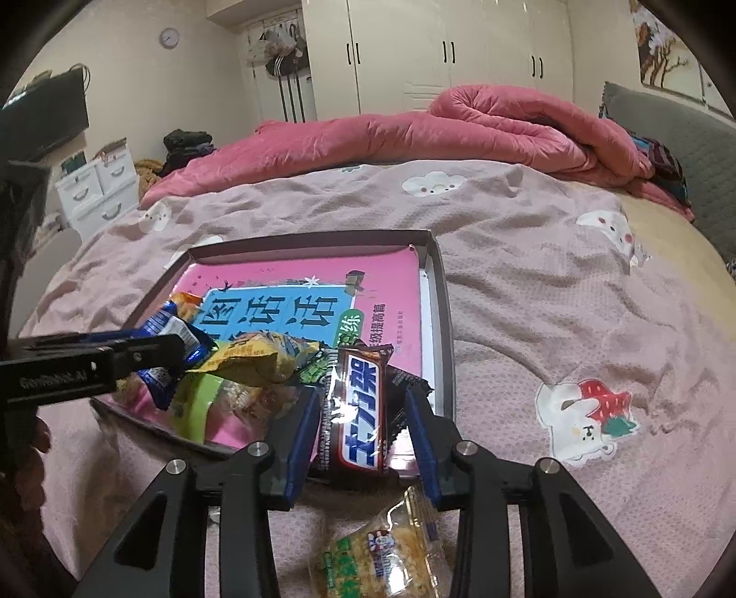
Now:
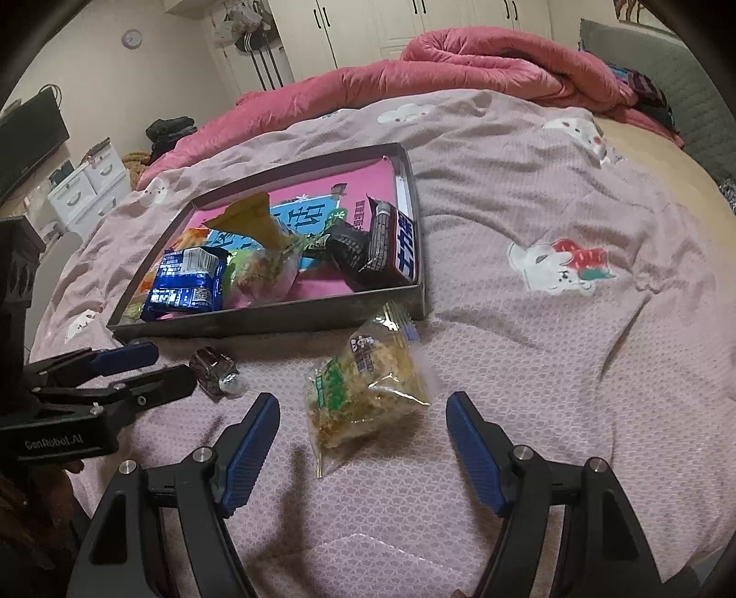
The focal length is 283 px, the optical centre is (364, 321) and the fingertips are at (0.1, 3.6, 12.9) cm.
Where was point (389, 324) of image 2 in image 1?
[411, 518]
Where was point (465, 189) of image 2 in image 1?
[500, 309]
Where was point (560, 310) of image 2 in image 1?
[580, 483]
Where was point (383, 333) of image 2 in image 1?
[404, 531]
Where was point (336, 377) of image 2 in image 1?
[348, 565]
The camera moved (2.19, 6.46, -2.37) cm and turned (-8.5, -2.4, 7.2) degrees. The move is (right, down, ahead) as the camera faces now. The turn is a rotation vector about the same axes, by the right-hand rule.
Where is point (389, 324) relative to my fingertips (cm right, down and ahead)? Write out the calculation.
Same point in image 1: (411, 518)
Lens distortion: too large to triangulate
Depth ≈ 13.1 cm
Right of the camera = (x - centre x) × depth / focal length = (389 - 364) × 13.1 / 283 = 1.2 cm
Down from the camera = (y - centre y) × depth / focal length = (324 - 321) × 13.1 / 283 = 0.1 cm
From the fingertips = (right, down, depth) - fingertips = (1.2, 0.1, 13.1) - (0.1, 3.6, 12.9) = (1.1, -3.5, 0.2) cm
Between the fingers? no
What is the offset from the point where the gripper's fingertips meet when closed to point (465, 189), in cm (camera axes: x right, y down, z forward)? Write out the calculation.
Same point in image 1: (500, 309)
Lens distortion: too large to triangulate
Depth ≈ 21.8 cm
Right of the camera ≈ 8.9 cm
Down from the camera ≈ -11.7 cm
From the fingertips = (right, down, depth) - fingertips = (8.9, -11.7, 21.8) - (0.1, 3.6, 12.9) = (8.8, -15.3, 8.9) cm
Between the fingers? no
